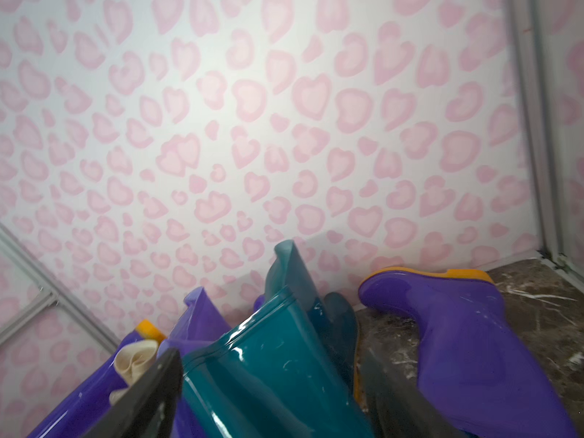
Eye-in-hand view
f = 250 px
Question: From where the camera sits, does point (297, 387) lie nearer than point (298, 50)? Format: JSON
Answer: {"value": true}

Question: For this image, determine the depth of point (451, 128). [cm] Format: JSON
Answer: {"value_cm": 46.9}

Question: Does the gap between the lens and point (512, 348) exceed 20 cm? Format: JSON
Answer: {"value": true}

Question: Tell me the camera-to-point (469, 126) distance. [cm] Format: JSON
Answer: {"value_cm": 46.5}

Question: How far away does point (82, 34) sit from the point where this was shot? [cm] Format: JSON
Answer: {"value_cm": 43.6}

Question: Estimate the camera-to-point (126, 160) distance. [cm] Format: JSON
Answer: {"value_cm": 53.3}

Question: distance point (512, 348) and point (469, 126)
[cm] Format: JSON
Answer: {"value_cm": 33.2}

